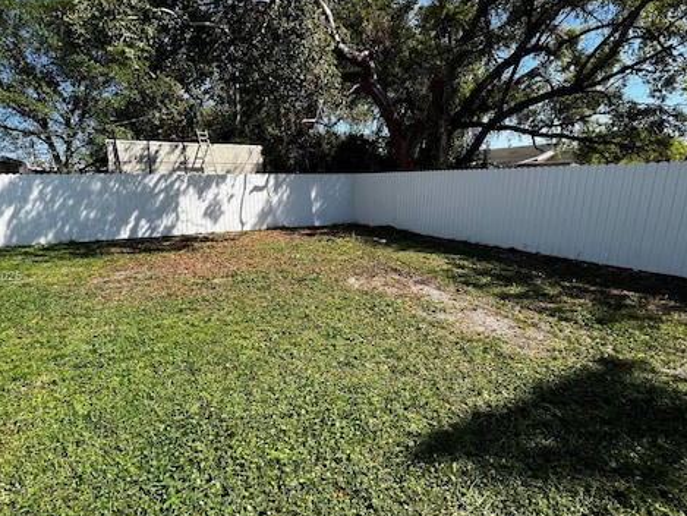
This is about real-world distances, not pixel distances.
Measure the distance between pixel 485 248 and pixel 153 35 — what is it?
6.64 meters

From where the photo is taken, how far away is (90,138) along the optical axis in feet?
44.5

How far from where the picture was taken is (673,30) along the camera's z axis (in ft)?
32.5

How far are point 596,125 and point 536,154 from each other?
13.1 meters

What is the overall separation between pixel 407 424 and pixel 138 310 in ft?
9.59

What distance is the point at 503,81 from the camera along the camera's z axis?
1241 centimetres

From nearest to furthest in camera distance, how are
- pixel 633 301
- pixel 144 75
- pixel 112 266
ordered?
pixel 633 301 < pixel 112 266 < pixel 144 75

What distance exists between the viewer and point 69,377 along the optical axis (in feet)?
7.97

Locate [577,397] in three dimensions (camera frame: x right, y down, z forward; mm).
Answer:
(1432, 878, 2582)

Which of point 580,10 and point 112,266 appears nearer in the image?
point 112,266

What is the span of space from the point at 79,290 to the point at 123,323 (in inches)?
56.0

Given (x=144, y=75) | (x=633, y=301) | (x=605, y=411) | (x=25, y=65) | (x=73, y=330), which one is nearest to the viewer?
(x=605, y=411)

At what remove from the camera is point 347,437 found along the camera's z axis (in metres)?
2.04

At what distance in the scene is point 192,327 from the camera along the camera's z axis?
3370 millimetres

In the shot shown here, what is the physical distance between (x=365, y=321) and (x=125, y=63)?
1348 cm

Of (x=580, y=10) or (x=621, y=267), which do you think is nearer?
(x=621, y=267)

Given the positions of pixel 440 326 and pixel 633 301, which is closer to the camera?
pixel 440 326

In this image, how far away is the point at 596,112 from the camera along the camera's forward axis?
12.0 m

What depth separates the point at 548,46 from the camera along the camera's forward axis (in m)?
10.9

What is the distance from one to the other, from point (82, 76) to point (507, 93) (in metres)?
13.5

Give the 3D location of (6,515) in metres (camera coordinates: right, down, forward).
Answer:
(-1.33, 1.02, 1.39)

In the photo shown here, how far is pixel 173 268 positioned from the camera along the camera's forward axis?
5.50m

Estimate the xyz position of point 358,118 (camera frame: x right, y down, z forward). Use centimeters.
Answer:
(41, -473, 1395)
